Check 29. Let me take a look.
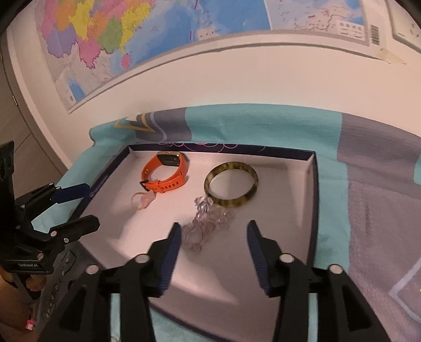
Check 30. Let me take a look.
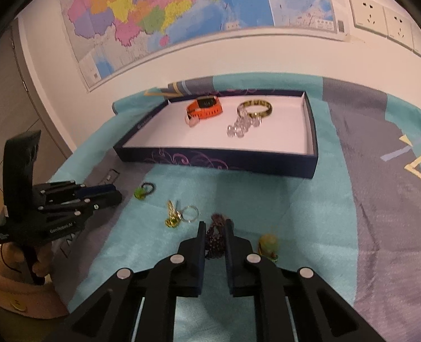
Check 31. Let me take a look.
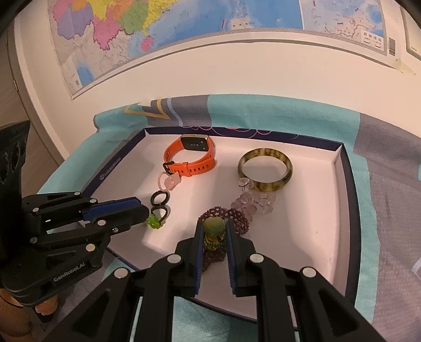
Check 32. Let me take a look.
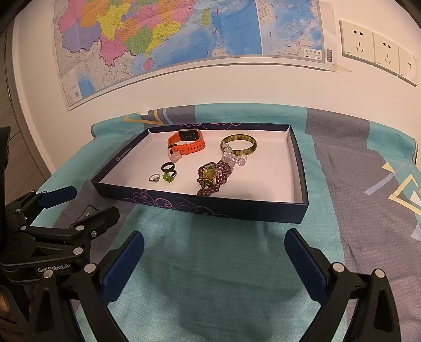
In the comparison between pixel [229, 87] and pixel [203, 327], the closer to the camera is pixel [203, 327].
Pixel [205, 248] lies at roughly 6.1 inches from the camera.
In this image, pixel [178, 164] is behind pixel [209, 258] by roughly 5.1 inches.
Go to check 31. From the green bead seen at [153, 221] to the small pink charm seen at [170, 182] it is 2.1 inches.
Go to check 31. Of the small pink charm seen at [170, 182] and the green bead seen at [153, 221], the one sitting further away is the small pink charm.
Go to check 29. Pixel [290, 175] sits 7.2 inches from the camera.
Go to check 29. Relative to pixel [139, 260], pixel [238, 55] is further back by 5.2 inches.
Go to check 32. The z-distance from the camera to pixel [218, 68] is 13.3 inches.
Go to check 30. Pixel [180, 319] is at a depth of 3.7 inches.
